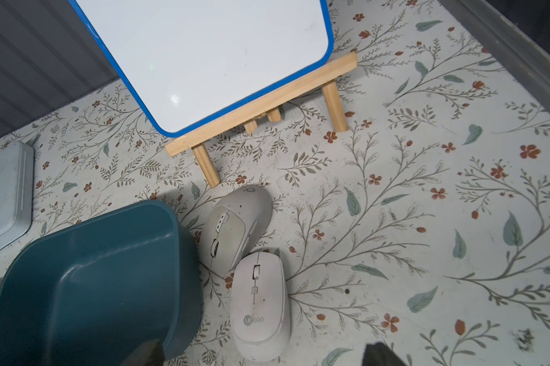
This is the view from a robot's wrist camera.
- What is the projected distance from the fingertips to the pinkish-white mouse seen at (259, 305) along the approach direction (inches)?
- Roughly 5.1in.
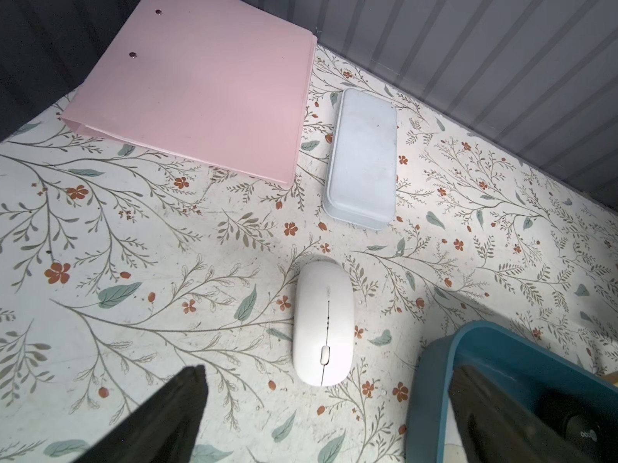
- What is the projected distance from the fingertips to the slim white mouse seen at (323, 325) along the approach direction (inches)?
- Roughly 4.5in.
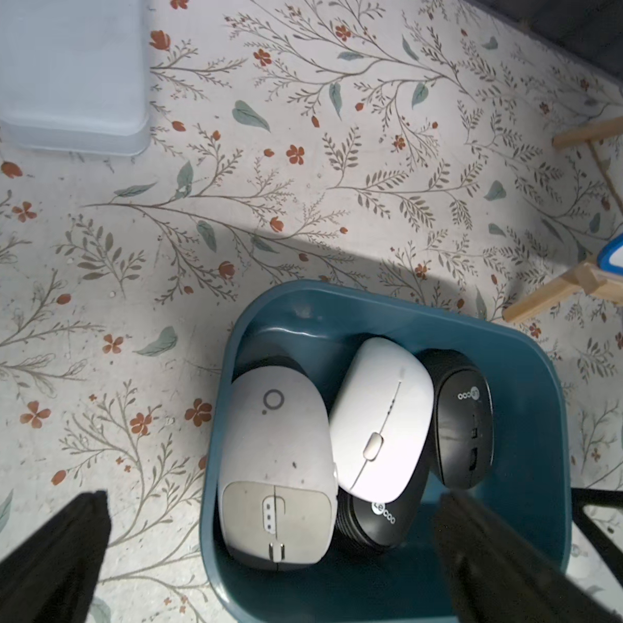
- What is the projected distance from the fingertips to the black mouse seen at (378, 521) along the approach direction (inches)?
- Roughly 3.1in.
